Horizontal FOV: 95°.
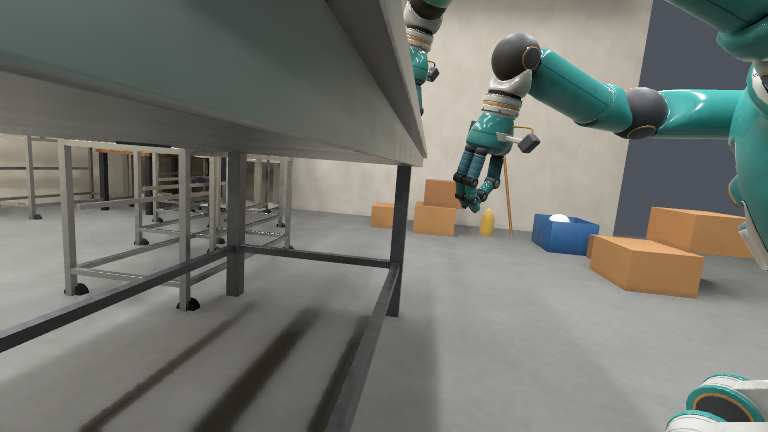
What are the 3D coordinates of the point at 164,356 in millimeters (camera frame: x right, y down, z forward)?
(-859, 550, 1382)

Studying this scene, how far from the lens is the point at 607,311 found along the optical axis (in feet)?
7.341

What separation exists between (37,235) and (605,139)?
646.9 cm

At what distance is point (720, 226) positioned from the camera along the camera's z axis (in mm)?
2678

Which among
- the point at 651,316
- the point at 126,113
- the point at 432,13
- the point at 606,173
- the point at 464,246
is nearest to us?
the point at 126,113

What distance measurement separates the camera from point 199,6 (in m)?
0.060

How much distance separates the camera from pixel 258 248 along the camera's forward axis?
1972 mm

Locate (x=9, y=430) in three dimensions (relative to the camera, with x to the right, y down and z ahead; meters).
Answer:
(-1.037, 0.594, 0.978)

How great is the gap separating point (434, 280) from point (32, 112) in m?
2.593

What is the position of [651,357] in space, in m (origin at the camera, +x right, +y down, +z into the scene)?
(1.273, 0.673, 1.681)

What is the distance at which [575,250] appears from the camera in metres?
3.846

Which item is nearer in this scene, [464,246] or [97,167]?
[464,246]

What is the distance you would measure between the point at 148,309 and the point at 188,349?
51.0 cm

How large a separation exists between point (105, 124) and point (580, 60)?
5.919 meters

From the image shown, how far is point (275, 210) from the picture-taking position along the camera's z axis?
17.668 ft

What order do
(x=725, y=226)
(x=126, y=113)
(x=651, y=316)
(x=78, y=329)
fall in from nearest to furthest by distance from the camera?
(x=126, y=113), (x=78, y=329), (x=651, y=316), (x=725, y=226)

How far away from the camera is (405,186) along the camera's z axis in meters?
1.807

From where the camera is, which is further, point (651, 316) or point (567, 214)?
point (567, 214)

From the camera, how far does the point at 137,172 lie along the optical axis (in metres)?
2.812

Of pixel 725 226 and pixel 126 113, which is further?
pixel 725 226

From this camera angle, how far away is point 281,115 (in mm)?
97

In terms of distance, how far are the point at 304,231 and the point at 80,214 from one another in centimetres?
251.4

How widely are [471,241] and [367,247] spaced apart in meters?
1.385
